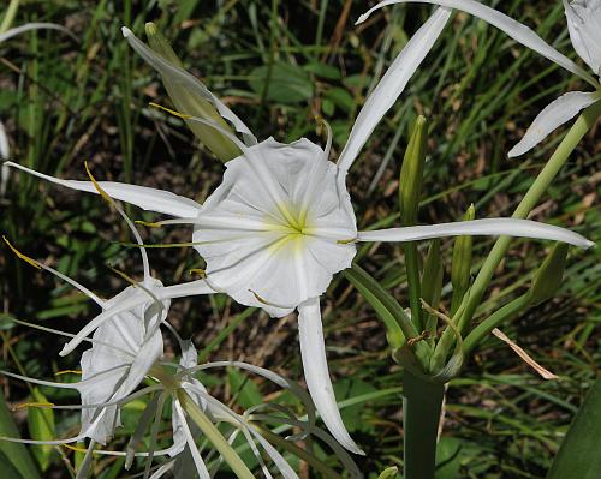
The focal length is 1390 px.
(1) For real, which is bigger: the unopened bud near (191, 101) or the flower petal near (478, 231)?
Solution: the flower petal
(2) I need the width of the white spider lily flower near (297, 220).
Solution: 0.250 m
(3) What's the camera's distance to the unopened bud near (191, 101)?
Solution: 0.595 m
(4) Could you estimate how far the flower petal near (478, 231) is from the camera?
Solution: 0.560 m
